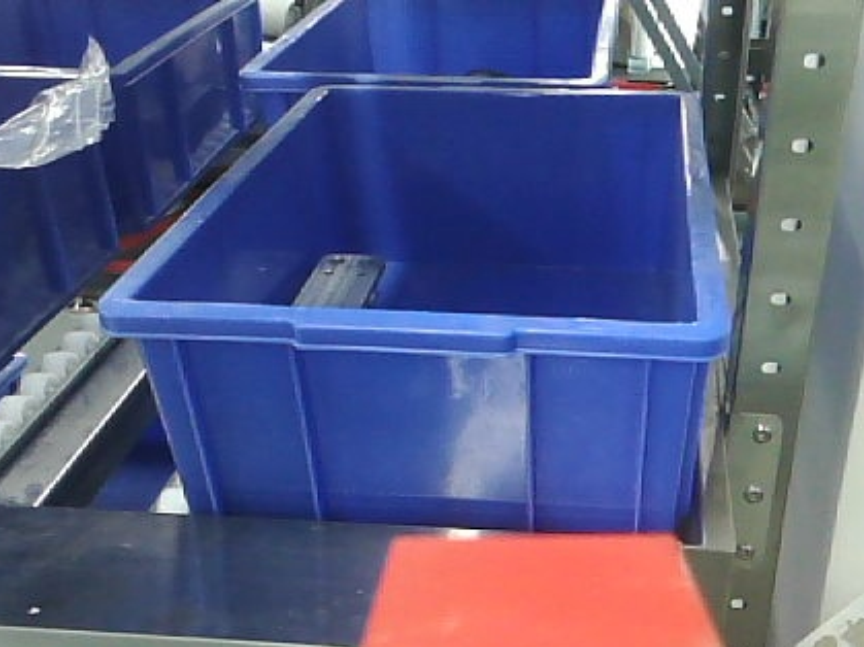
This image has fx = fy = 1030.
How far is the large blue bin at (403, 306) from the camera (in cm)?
57.1
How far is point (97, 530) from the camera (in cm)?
61.9
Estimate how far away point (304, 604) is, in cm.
55.5
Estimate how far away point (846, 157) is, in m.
0.82
